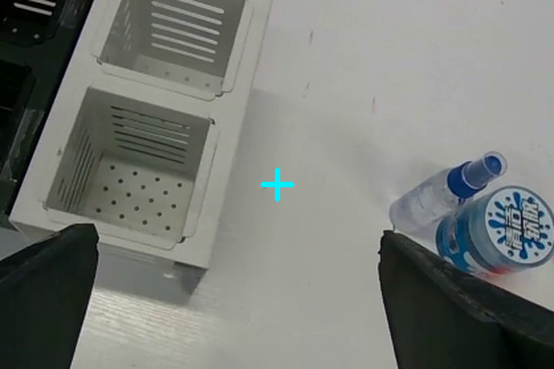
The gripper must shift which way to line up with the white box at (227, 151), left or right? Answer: left
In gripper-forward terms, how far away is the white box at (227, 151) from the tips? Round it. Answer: roughly 12 centimetres
